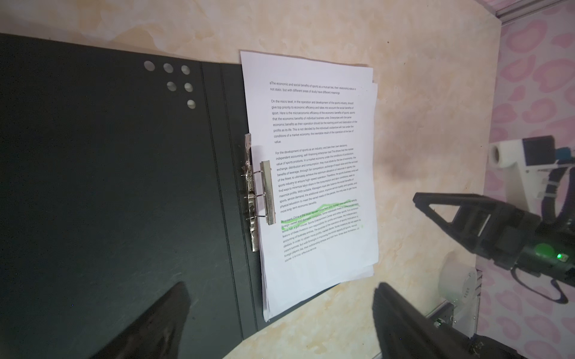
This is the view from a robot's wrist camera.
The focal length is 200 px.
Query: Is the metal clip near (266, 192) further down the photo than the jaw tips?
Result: no
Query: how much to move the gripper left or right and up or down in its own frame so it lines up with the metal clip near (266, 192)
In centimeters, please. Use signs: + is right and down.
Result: -1.4, 3.4
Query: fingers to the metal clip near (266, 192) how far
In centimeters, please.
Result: 15.3
